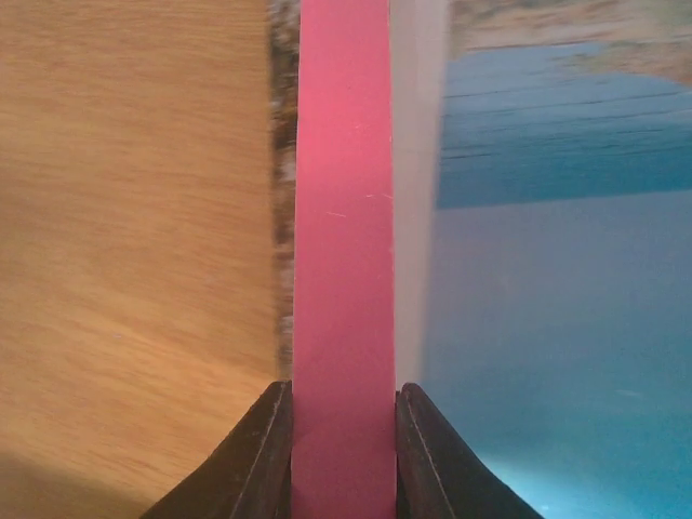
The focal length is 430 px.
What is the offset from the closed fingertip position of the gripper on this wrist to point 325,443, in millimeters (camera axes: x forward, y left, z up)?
(-12, 4, -3)

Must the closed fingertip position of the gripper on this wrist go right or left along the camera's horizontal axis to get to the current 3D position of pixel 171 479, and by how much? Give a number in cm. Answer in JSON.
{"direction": "left", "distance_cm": 6.1}

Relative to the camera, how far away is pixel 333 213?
3.55 inches

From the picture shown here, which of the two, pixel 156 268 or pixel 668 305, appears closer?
pixel 668 305

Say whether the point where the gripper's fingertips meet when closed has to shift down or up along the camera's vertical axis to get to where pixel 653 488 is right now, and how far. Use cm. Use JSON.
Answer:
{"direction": "down", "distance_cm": 2.4}

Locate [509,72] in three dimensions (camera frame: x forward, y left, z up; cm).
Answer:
(12.0, -4.8, 5.2)

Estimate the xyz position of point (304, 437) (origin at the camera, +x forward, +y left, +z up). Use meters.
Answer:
(0.084, 0.008, -0.036)

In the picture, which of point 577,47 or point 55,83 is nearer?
point 577,47

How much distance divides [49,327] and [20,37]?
0.399ft

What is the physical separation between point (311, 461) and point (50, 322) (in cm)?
13.8

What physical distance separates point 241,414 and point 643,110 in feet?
0.487

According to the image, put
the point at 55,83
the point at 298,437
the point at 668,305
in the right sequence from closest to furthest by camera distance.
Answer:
the point at 298,437
the point at 668,305
the point at 55,83

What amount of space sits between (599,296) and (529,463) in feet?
0.159

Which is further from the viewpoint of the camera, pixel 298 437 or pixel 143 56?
pixel 143 56

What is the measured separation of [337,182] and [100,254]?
116 millimetres

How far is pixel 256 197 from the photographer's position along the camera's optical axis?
144 mm

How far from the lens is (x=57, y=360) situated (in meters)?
0.163

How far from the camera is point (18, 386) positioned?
16.8 centimetres

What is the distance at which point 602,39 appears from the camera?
0.375 ft

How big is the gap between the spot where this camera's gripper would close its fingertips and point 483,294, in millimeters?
51

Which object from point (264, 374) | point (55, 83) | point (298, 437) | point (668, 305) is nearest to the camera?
point (298, 437)

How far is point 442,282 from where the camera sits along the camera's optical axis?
0.401 feet

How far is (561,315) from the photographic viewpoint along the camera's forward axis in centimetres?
11.3

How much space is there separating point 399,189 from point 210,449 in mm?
107

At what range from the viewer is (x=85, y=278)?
162 millimetres

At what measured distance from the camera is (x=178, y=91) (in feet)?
0.506

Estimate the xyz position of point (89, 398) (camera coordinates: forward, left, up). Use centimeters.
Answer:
(15.9, 9.6, -5.3)
